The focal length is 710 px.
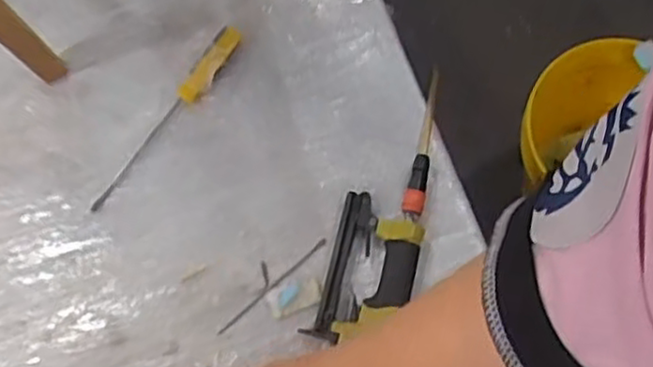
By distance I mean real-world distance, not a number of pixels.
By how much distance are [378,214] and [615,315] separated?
0.678 metres

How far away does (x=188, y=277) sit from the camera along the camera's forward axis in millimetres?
908

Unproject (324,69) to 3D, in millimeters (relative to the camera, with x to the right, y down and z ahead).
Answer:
(-2, -152, 965)

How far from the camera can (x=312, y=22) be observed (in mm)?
978

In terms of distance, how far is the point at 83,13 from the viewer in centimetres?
104.5

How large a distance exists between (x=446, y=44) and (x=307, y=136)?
0.792 m

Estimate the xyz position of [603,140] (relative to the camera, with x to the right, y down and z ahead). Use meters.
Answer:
(0.091, -0.014, 0.224)

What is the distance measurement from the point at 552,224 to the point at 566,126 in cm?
122.5

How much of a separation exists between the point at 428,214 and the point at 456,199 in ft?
0.146

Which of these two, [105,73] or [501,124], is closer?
[105,73]

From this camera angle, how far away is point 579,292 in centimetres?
22.6

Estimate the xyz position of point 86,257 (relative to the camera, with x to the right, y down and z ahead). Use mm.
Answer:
(-288, 90, 930)

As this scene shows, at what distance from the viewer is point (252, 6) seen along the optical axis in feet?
3.276

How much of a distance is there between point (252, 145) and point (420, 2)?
2.533ft

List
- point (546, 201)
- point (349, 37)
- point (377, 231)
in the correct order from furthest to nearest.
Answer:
point (349, 37)
point (377, 231)
point (546, 201)

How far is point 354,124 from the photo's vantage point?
3.086 feet

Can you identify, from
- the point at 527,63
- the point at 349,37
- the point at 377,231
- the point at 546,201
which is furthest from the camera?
the point at 527,63

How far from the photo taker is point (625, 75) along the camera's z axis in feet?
4.204

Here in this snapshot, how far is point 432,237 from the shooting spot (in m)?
0.869

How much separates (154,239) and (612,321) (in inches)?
30.14

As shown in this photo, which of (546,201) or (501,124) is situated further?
(501,124)

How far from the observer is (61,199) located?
0.953m
